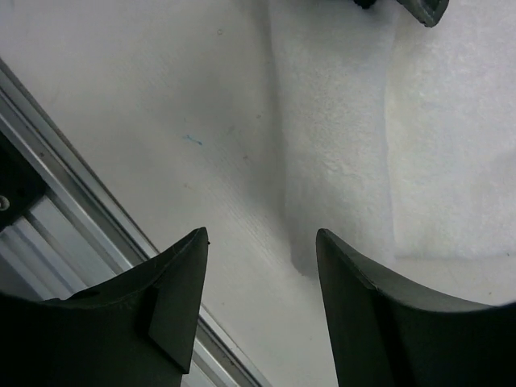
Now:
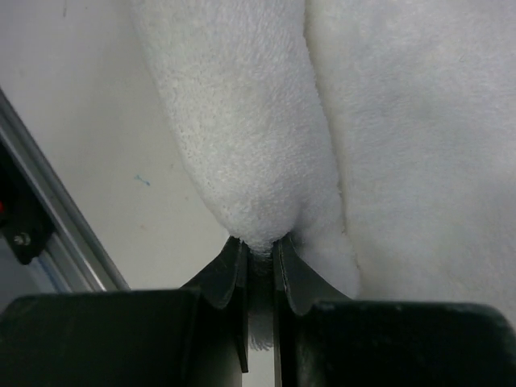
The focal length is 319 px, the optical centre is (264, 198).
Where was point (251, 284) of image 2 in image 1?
on the gripper
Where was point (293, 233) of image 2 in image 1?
moved
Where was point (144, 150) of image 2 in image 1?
[201, 111]
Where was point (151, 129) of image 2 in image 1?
[213, 92]
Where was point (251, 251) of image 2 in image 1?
on the gripper
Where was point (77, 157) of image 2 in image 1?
[101, 111]
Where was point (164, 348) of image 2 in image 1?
on the gripper
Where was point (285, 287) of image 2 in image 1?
on the gripper
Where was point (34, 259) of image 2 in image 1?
[7, 227]
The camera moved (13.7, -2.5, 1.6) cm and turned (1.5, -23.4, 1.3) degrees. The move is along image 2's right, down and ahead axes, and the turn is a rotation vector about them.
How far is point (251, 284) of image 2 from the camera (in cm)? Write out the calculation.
Match in image 1: it moves with the camera, so can't triangulate
Estimated depth ≈ 11.4 cm
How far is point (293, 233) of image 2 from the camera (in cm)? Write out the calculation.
Match in image 1: it moved, so can't triangulate
Estimated depth ≈ 12.8 cm
